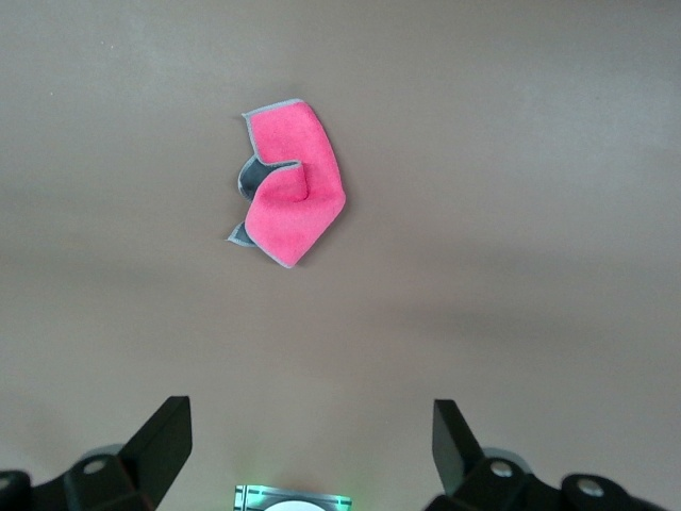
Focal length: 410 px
(1) What's the camera depth reading for the point at <397, 379>?
Solution: about 63 centimeters
(2) whether the point at <134, 336> is farther from the viewer than the point at <276, 104>
Reply YES or NO.
Solution: YES
(3) From where this photo was taken, how far away is the point at <273, 359>?
Solution: about 62 centimeters
(4) So how far away from us is the point at <349, 495> in this picture?
Solution: about 69 centimeters
(5) Does the point at <551, 112> lie beyond 20 centimeters of the camera? Reply YES or NO.
Solution: YES
(6) Could you estimate how far the point at <658, 66> is from the camera?
Solution: about 51 centimeters
